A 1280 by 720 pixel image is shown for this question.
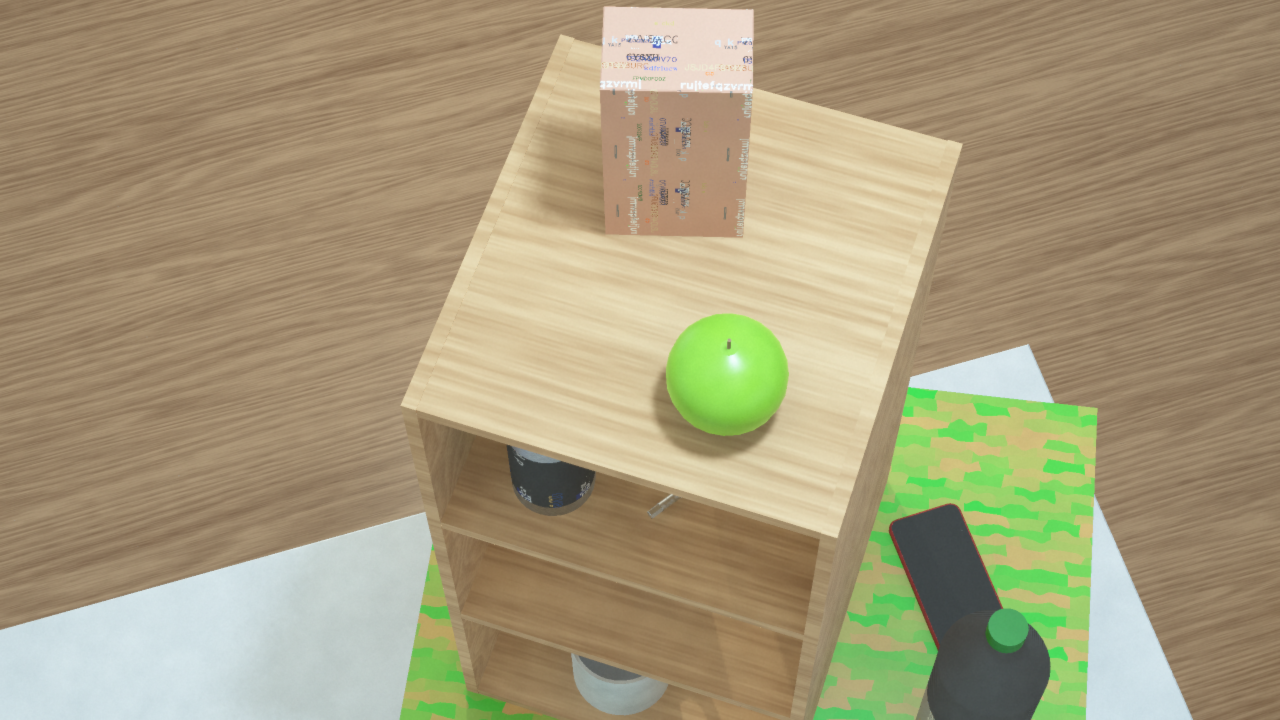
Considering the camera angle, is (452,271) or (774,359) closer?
(774,359)

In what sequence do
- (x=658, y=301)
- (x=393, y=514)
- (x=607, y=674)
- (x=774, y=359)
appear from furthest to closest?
(x=393, y=514) → (x=607, y=674) → (x=658, y=301) → (x=774, y=359)

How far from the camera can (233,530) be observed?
2.929 meters

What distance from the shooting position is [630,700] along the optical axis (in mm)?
1895

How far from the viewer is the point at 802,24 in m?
3.306

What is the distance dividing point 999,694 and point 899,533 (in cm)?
34.4

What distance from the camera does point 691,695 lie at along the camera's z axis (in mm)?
1936

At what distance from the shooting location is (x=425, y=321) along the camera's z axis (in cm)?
307.5

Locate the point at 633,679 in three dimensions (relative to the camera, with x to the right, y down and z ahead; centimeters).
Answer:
(-0.5, 27.0, 185.7)

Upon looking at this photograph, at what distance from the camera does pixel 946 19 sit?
10.856 ft

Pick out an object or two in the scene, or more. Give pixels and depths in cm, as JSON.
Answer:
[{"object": "bottle", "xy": [987, 670], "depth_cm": 167.1}]

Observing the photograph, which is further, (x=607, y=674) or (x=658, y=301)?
(x=607, y=674)

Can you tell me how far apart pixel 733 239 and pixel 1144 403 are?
64.34 inches

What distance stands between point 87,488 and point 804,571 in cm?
161.9

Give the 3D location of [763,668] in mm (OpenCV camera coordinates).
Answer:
(99, 246, 1752)

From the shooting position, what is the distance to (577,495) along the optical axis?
1.595m

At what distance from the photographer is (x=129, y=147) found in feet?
10.541

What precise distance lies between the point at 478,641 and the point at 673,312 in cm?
51.2
